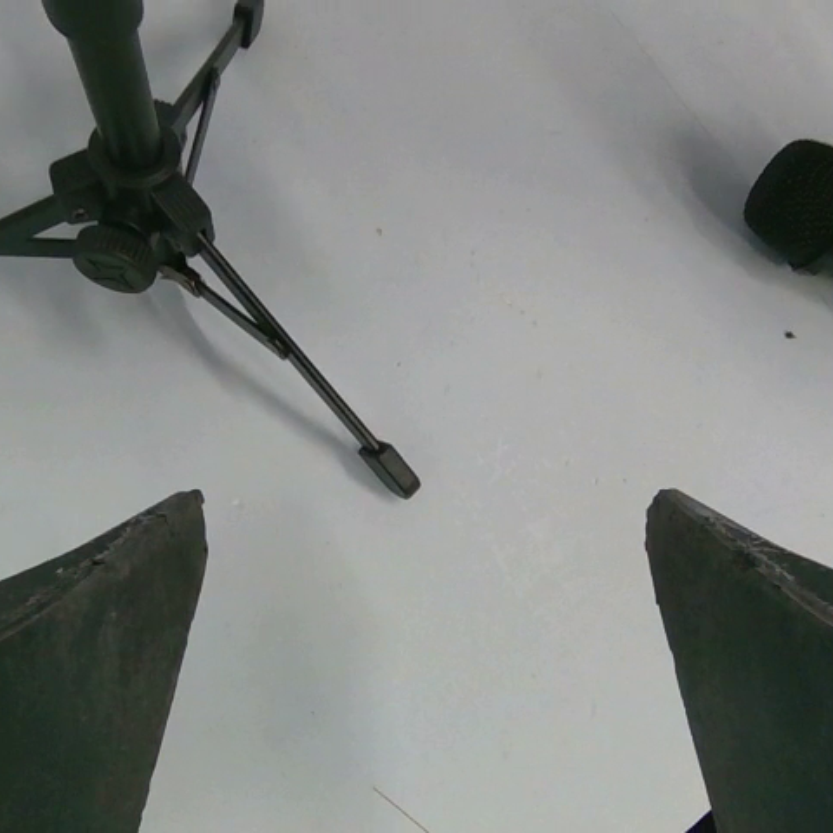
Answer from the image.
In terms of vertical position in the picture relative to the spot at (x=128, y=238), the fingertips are further down.
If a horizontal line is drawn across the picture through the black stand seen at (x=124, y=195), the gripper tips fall below it.
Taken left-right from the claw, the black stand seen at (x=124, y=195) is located 3.1 in to the left.
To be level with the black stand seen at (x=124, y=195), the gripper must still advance 3.5 in.
